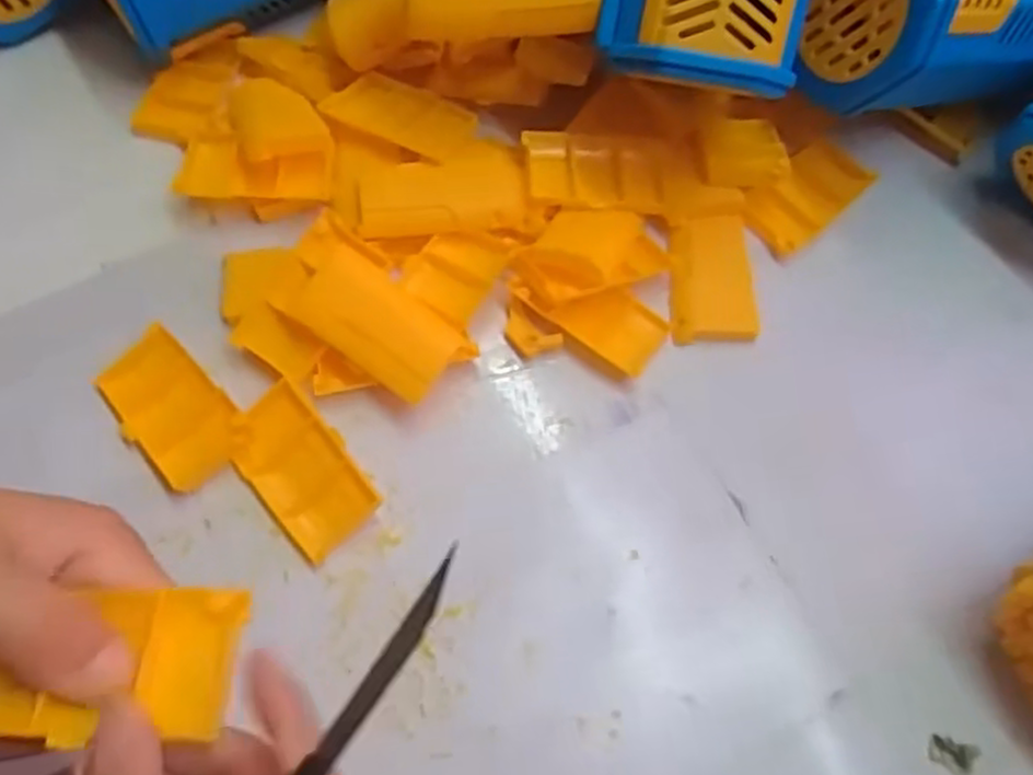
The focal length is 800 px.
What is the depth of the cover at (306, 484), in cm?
29.7
